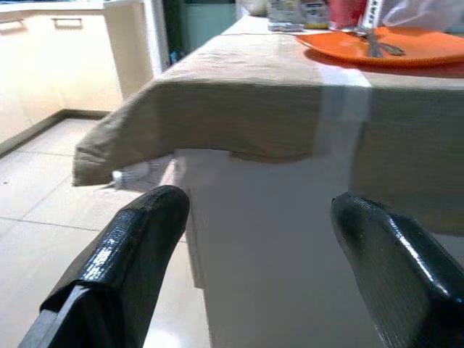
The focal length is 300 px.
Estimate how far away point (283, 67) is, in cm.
34.6
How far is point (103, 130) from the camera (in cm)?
33.0
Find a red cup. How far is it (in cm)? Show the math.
Pixel: (345, 11)
Edge pixels: (330, 14), (362, 14)
Apparent size = 362 - 330 = 32 px
Real size ≈ 6.2 cm
Distance = focal length · real size / apparent size = 300 · 6.2 / 32 = 58.1 cm
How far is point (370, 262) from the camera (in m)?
0.081
